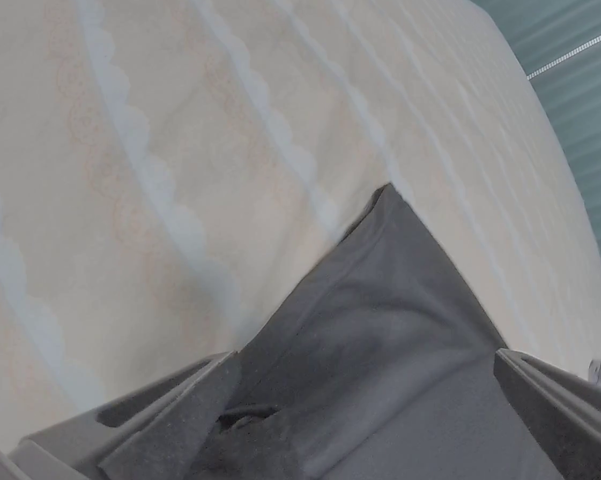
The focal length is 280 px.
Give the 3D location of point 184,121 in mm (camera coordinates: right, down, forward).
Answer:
(-65, -62, 142)

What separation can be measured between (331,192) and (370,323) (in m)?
0.085

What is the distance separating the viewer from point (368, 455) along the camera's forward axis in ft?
0.459

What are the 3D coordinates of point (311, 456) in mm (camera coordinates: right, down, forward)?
(0, 112, 126)

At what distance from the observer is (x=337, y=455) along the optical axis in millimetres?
132

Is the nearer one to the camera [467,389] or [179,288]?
[179,288]

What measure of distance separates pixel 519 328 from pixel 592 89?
139.3cm

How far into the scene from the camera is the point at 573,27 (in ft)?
2.106

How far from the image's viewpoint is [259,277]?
145 mm

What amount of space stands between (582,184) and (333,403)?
5.435ft

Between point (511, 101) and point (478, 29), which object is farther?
point (478, 29)

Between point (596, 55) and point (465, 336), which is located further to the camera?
point (596, 55)

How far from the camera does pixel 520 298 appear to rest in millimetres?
272

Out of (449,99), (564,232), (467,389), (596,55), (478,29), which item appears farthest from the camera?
(596,55)

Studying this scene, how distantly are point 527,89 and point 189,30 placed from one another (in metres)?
1.086

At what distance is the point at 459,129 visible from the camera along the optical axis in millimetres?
286

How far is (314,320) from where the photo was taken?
5.78 inches

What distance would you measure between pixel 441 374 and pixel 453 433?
0.055m

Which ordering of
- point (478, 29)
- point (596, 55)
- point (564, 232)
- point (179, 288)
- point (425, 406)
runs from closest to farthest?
point (179, 288), point (425, 406), point (564, 232), point (478, 29), point (596, 55)

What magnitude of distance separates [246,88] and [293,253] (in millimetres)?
106

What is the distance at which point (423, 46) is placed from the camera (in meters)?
0.302

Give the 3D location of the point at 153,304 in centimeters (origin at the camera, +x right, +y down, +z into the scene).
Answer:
(-6.6, 2.9, 12.1)

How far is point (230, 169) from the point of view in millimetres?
150
